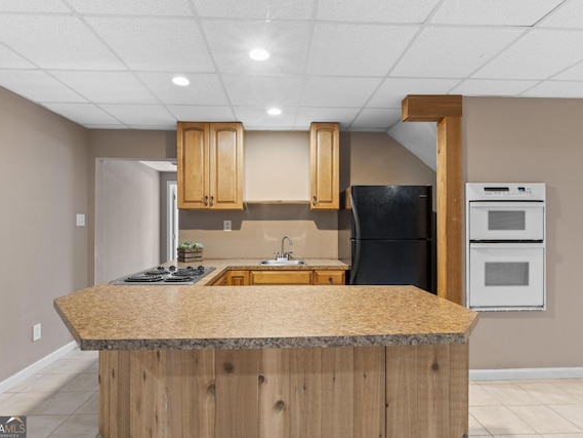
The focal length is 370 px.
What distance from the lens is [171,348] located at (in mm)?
1045

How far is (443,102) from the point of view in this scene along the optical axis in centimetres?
303

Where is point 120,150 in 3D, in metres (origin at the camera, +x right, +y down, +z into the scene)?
(-1.90, -0.76, 4.11)

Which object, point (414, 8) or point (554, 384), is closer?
point (414, 8)

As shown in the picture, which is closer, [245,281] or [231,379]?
[231,379]

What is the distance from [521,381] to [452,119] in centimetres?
218

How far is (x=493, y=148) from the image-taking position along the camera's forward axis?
3.07 metres

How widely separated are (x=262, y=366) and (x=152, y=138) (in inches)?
139

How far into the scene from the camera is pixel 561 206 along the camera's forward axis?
10.1 feet

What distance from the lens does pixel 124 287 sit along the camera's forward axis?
2.01 metres

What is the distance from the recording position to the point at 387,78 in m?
2.68

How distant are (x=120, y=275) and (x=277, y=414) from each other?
4406 mm

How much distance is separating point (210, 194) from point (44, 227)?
1.51 metres

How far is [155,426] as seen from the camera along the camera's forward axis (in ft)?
3.85

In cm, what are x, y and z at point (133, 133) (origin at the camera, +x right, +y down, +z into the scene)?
(-175, -94, 411)

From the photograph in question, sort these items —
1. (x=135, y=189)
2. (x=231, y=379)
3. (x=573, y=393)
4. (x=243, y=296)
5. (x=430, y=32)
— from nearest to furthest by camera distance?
(x=231, y=379), (x=243, y=296), (x=430, y=32), (x=573, y=393), (x=135, y=189)

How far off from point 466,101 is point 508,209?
949 millimetres

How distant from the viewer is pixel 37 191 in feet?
10.5

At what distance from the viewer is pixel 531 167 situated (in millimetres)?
3069

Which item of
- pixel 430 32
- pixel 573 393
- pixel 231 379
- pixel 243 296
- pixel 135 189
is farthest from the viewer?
pixel 135 189

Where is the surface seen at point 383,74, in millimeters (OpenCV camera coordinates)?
(643, -1009, 2601)

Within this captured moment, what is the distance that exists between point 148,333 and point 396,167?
143 inches

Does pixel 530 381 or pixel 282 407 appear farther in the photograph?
pixel 530 381
